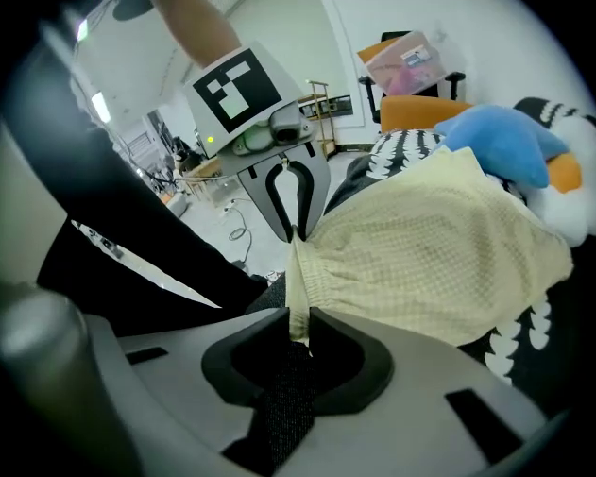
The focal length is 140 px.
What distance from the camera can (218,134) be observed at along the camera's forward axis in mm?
97

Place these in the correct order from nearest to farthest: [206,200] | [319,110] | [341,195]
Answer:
[341,195] → [319,110] → [206,200]

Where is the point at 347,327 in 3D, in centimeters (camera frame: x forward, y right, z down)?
(6.9, 2.7, 4.9)

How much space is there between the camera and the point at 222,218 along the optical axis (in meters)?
1.089

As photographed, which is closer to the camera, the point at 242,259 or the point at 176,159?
the point at 242,259

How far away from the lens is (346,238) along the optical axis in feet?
0.517

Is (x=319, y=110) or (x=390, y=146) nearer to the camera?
(x=390, y=146)

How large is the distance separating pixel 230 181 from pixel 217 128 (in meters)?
1.848

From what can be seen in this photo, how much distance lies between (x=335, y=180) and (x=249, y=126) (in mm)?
1088

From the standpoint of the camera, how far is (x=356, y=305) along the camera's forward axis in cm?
11.5

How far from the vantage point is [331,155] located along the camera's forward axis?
1331 mm

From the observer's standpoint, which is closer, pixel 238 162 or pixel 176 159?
pixel 238 162

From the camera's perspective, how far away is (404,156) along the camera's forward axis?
0.229 meters

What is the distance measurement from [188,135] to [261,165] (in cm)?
299.3

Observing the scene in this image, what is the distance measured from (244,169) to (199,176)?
142.5cm

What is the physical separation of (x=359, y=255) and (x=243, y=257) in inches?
27.34

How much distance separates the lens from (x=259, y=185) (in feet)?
0.511

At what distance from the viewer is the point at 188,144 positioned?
1861 millimetres

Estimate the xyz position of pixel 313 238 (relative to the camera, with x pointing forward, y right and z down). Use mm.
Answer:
(178, 19, 0)

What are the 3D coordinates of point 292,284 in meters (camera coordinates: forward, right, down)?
(0.133, -0.005, 0.045)

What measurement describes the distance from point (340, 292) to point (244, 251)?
717mm

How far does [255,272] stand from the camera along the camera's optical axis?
25.30 inches

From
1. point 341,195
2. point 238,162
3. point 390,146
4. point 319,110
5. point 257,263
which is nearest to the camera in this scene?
point 238,162
